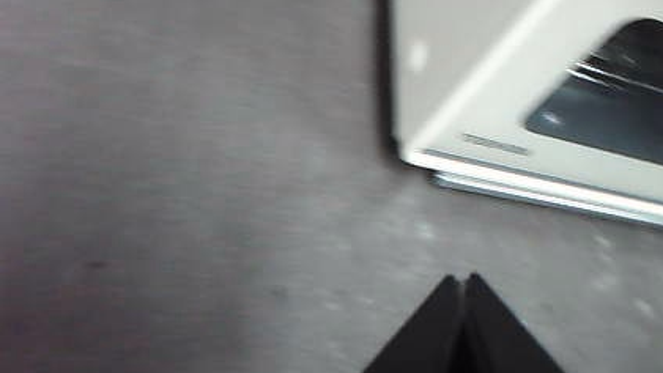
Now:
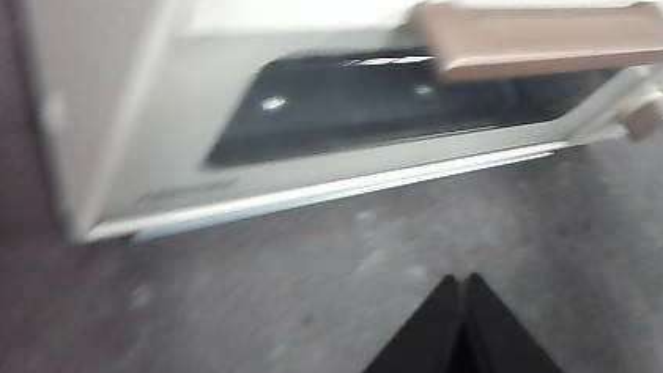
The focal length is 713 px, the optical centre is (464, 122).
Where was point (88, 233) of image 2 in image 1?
[412, 156]
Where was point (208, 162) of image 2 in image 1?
[526, 120]
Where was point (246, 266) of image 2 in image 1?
[506, 242]
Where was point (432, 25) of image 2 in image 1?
out of view
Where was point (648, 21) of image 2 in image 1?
out of view
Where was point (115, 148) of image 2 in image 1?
[486, 68]
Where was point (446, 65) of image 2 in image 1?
out of view
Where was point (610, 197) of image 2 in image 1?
out of view
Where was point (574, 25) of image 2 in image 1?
out of view
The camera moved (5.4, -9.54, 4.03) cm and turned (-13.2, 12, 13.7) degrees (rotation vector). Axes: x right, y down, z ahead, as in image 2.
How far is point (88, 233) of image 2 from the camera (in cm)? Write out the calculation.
Same point in image 1: (412, 156)
Lens distortion: small
With the camera's turn undone = (412, 156) rotated by (13.2, -12, -13.7) degrees = (246, 20)
Shift in y = 20 - 233 = -213 px
Pixels from centre = 20 - 122 = -102 px
Depth = (focal length × move down - pixels from centre × move ahead) / shift = (713 × (-9.54) - (-102) × 4.03) / (-213) = (-6802.02 - (-411.06)) / (-213) = -6390.96 / (-213) = 30.0 cm
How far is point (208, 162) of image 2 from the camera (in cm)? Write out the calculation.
Same point in image 1: (526, 120)
Lens distortion: small
With the camera's turn undone = (526, 120) rotated by (13.2, -12, -13.7) degrees = (354, -44)
Shift in y = -44 - 162 = -206 px
Pixels from centre = -44 - 122 = -166 px
Depth = (focal length × move down - pixels from centre × move ahead) / shift = (713 × (-9.54) - (-166) × 4.03) / (-206) = (-6802.02 - (-668.98)) / (-206) = -6133.04 / (-206) = 29.8 cm
